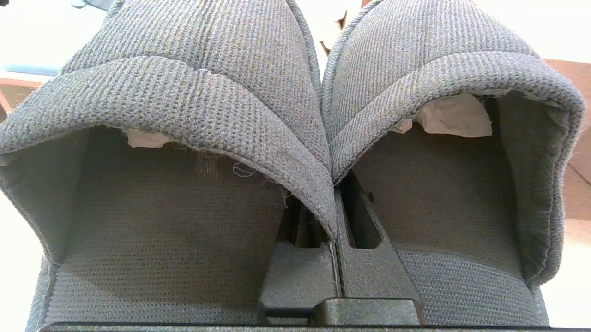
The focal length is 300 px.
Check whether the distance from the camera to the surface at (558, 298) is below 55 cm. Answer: no
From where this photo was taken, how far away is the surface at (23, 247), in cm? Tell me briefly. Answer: The surface at (23, 247) lies at roughly 80 cm from the camera.
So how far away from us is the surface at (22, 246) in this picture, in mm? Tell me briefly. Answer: In camera coordinates, the surface at (22, 246) has a depth of 804 mm.
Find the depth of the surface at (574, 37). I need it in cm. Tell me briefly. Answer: The surface at (574, 37) is at a depth of 56 cm.
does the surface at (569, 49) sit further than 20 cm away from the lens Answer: yes
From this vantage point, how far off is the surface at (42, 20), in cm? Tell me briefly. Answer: The depth of the surface at (42, 20) is 67 cm.
